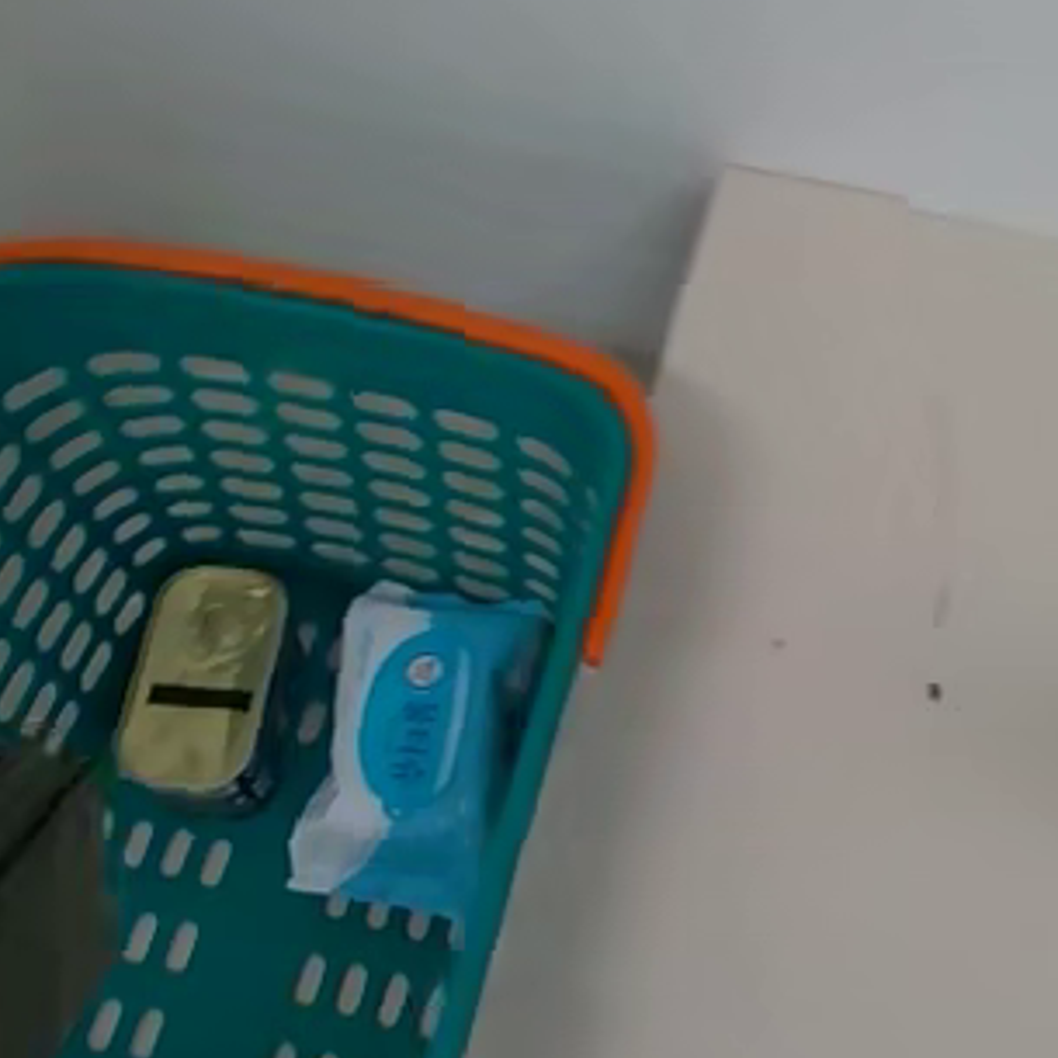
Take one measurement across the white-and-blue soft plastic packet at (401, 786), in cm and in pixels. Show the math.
True size: about 13.4 cm
Edge pixels: (372, 905), (449, 599)
Size in the image = sqrt((449 - 372)^2 + (905 - 599)^2) = 316 px
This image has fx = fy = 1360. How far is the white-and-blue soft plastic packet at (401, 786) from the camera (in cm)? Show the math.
Depth = focal length * true size / size in the image = 1360 * 13.4 / 316 = 57.7 cm
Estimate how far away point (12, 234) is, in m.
0.63
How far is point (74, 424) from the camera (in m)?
0.54
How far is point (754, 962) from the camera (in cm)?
43.4
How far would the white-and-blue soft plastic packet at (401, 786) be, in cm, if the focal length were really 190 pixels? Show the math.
Depth = focal length * true size / size in the image = 190 * 13.4 / 316 = 8.1 cm
